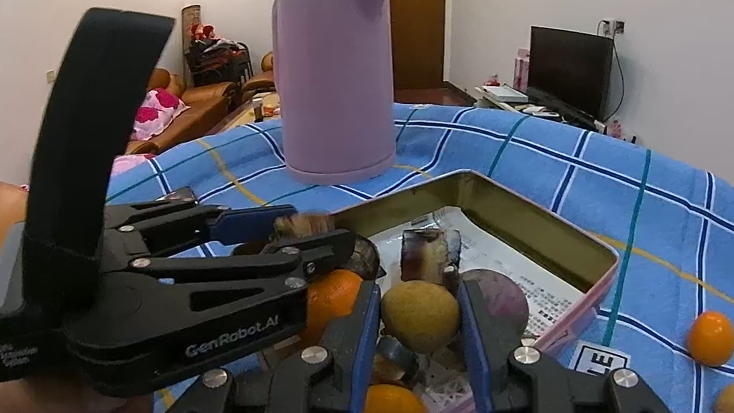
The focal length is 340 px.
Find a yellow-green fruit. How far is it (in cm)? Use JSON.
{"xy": [419, 312], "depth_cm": 10.6}
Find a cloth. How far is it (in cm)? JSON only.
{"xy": [698, 246], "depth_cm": 22.7}
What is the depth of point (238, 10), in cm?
324.8
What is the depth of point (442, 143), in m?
0.395
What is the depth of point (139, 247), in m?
0.095
